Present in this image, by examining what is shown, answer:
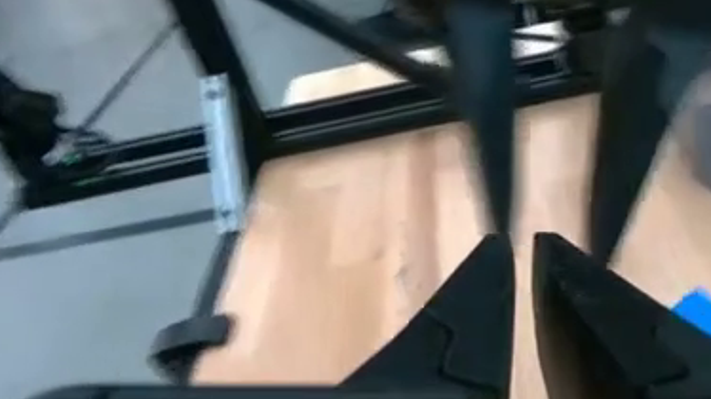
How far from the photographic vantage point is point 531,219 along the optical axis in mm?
487

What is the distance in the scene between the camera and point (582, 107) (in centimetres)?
58.4

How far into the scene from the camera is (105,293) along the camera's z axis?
2.00 meters

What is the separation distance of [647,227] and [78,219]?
2.29 m

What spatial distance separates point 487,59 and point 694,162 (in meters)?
0.40

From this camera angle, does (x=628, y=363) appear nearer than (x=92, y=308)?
Yes

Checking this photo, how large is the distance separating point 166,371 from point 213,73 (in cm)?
27.8

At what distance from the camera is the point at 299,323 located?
481 mm

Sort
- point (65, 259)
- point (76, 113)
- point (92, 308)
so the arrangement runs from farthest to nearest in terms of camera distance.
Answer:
point (76, 113) → point (65, 259) → point (92, 308)

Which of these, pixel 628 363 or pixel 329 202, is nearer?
pixel 628 363

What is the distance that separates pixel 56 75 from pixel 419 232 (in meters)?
3.60

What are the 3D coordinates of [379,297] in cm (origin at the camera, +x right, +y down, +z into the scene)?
(2.0, 7.3, 47.4)

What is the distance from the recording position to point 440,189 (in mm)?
554

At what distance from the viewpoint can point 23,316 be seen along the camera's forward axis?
2032mm

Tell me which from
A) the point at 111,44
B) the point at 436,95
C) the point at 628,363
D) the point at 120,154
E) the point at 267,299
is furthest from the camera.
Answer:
the point at 111,44

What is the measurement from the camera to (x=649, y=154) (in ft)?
0.43

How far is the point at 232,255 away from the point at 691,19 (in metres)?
0.48

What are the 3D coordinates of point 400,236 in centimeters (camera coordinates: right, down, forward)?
(3.9, 3.1, 52.1)

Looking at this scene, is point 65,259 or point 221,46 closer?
point 221,46

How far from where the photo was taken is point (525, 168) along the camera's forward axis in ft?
1.77

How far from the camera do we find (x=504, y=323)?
7.1cm

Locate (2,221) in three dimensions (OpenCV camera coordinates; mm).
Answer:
(-1304, 73, 2562)

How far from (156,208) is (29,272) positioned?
42.5cm
